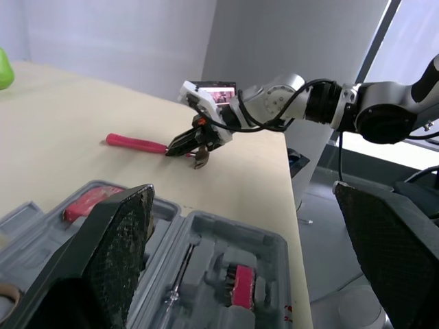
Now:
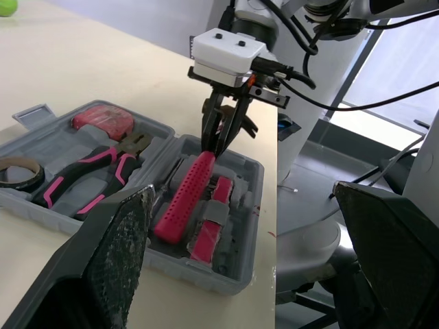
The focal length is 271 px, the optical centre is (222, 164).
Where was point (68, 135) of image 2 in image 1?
[59, 233]
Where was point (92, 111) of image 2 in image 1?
[87, 197]
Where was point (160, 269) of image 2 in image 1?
out of view
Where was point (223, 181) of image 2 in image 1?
[242, 273]
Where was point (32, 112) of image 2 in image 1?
[16, 214]
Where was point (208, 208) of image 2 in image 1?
[229, 320]
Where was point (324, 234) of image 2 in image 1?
[363, 308]
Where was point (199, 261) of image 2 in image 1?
out of view
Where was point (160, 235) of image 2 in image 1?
out of view
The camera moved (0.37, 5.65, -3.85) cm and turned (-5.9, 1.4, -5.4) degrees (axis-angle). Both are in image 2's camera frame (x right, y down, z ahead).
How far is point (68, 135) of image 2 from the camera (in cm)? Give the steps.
Match in image 1: (59, 233)
Lens distortion: small
Without the rotation = (59, 233) rotated by (5.9, -1.4, 5.4) degrees = (48, 189)
Disparity in y = 189 - 135 = 54 px
Pixels from centre = 189 - 164 = 25 px
Depth = (focal length * move down - pixels from centre * move ahead) / disparity = (271 * 5.65 - 25 * (-3.85)) / 54 = (1531.15 - (-96.25)) / 54 = 1627.4 / 54 = 30.1 cm
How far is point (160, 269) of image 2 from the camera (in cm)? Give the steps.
Match in image 1: out of view, so can't triangulate
Depth ~ 20.5 cm
